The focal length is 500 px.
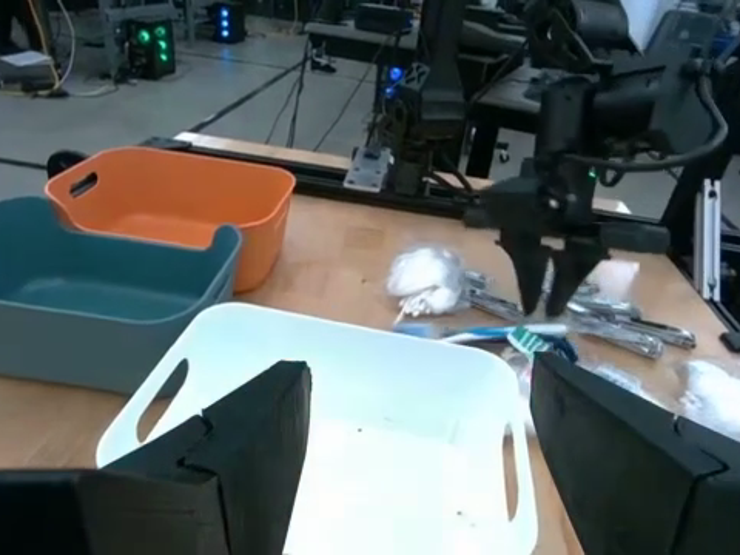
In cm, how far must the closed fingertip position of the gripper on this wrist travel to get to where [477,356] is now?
20.2

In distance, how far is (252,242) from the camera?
1.397 feet

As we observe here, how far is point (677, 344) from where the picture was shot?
1.554 feet

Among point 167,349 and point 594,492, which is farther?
point 167,349

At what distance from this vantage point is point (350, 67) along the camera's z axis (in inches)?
47.35

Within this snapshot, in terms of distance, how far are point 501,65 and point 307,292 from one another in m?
0.842

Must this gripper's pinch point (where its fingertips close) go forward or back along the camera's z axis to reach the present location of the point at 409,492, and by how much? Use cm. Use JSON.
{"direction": "forward", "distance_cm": 19.5}

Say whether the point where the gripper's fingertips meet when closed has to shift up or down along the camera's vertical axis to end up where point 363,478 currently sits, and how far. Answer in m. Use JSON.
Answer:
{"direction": "down", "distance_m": 0.105}

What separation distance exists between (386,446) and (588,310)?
277 mm

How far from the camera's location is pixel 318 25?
119.7cm

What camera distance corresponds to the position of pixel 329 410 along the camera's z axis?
34.5 centimetres

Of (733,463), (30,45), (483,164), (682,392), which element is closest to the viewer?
(733,463)

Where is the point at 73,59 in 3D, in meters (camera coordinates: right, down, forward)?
(-2.508, -1.841, 4.204)

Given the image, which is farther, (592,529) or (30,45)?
(30,45)

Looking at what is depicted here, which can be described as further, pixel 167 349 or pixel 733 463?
pixel 167 349

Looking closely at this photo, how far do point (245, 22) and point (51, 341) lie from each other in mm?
6516

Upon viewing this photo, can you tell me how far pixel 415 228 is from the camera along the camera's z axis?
2.062ft

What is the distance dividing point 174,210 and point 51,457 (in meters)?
0.312

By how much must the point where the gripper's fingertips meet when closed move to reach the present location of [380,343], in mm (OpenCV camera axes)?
(-5, 20, 201)

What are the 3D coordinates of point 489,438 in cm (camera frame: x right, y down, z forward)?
(7.3, 9.8, 30.2)

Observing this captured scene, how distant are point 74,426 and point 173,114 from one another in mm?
3760

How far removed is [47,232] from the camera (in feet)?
1.379

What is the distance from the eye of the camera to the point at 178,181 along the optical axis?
0.537 m

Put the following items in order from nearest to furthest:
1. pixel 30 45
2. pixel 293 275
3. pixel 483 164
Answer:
pixel 293 275 → pixel 483 164 → pixel 30 45

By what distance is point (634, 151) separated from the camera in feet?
1.227

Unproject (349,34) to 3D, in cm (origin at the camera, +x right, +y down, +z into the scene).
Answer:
(-4.8, -55.8, 114.9)

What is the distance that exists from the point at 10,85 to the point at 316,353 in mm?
4509
